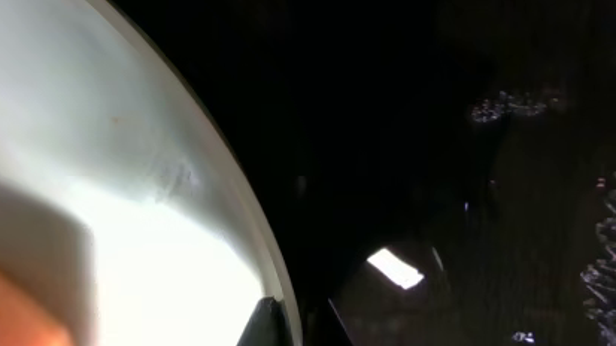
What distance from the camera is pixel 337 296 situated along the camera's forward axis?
0.10m

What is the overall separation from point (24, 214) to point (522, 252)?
10.1 cm

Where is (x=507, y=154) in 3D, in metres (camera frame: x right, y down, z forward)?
(0.034, -0.003, 0.084)

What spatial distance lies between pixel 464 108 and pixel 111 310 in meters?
0.09

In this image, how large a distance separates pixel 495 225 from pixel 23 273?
101mm

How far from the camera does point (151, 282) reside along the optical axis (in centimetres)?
10.4

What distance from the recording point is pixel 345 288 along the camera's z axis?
0.10 meters

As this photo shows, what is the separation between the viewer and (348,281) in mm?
100

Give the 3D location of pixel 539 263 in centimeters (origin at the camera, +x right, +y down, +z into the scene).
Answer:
(4.3, 1.7, 9.3)

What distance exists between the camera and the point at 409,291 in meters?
0.10

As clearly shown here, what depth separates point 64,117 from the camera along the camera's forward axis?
0.09m

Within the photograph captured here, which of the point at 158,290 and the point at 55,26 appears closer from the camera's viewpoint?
the point at 55,26

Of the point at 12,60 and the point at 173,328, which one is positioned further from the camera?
the point at 173,328

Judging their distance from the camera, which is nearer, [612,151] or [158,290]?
[612,151]

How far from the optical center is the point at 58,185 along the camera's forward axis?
96 millimetres

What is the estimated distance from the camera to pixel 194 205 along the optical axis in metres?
0.10

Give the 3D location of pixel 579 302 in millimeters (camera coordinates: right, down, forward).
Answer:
(52, 25, 96)

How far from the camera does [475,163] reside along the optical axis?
8.5 centimetres

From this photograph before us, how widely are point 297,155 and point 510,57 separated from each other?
0.126ft

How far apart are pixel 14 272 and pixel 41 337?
16 mm
